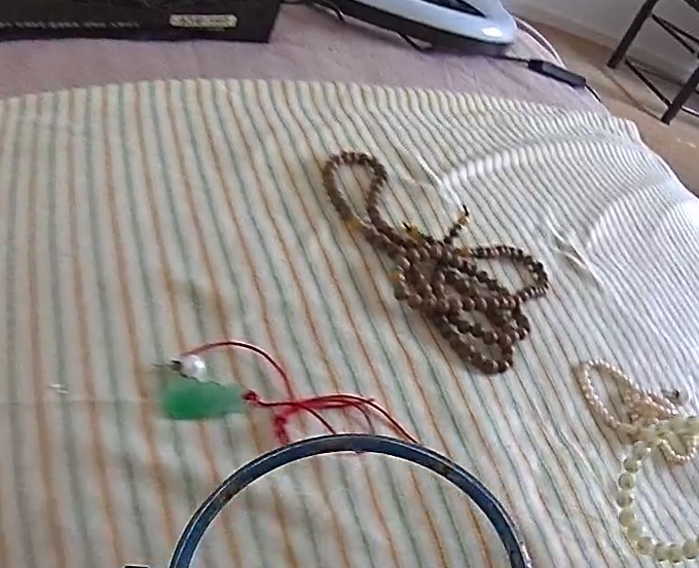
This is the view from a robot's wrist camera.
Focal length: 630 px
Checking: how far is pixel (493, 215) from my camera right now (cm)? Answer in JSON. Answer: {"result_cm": 37.1}
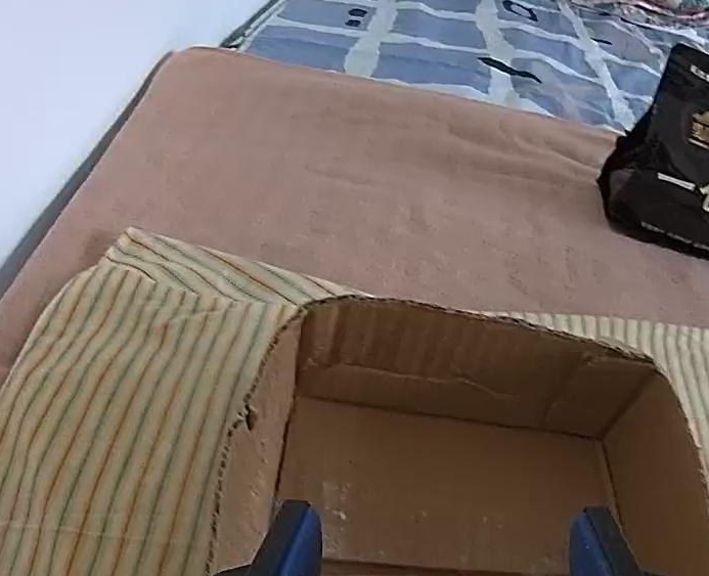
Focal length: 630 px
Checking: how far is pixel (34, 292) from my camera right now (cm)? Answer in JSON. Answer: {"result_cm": 32.4}
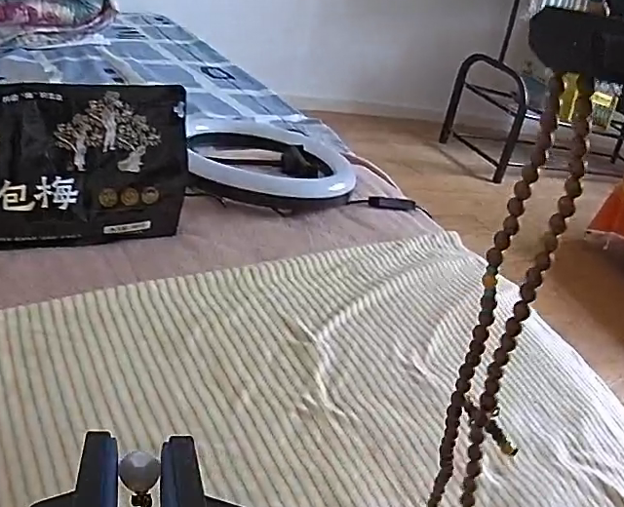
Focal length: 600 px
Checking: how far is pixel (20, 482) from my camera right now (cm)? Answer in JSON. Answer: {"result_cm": 30.5}
